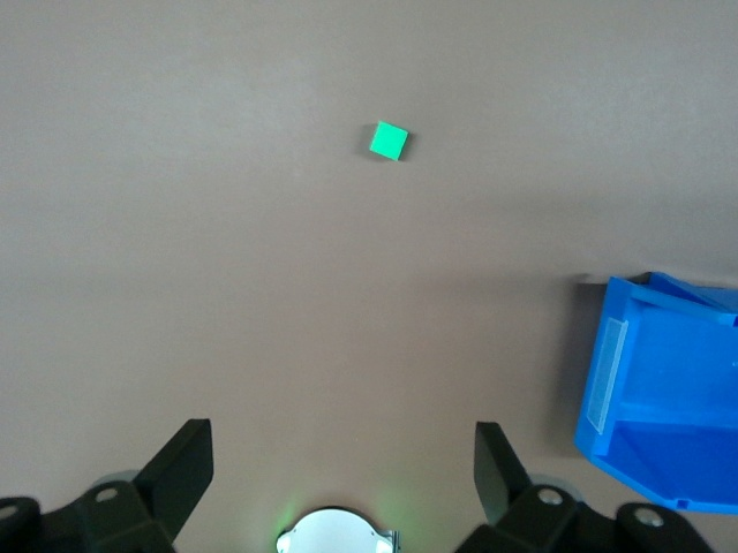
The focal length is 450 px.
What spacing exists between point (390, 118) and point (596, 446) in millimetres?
490

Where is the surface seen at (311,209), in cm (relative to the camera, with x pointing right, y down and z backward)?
(-7.8, -9.3, -57.7)

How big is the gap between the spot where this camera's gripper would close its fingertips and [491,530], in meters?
0.085

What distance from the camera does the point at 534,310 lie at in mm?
594

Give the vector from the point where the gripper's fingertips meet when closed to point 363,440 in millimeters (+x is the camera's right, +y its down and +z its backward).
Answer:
(-2, 174, -496)

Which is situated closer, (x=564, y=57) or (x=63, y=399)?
(x=564, y=57)

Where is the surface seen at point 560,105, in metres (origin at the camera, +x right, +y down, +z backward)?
(0.223, -0.208, -0.525)

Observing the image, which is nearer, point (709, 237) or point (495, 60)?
point (495, 60)

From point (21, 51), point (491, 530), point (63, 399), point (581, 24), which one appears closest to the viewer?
point (491, 530)

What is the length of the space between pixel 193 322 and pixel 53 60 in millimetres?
367

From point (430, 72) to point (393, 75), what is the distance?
0.143 feet

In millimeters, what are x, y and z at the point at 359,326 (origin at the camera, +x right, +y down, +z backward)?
(-18, 62, -614)

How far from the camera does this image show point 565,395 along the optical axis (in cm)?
62.4

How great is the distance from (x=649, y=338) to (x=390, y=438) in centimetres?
38.2

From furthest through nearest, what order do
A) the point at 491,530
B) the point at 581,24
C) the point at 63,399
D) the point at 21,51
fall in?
the point at 63,399, the point at 21,51, the point at 581,24, the point at 491,530

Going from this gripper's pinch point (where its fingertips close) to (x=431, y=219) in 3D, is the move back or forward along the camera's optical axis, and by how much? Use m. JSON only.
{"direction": "forward", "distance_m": 0.406}

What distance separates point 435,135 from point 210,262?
13.29 inches

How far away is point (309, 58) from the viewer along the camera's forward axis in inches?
20.81

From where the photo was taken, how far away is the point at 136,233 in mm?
598

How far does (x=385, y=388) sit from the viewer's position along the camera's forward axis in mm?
636

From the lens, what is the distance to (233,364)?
64.0 centimetres

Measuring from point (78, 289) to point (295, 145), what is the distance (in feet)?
1.223

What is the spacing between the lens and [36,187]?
0.590 m

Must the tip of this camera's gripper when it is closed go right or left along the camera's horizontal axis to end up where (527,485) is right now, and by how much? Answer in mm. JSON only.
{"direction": "right", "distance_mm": 50}

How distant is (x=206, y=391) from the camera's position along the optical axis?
654 millimetres

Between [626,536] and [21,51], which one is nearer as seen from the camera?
[626,536]

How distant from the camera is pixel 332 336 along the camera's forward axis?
620mm
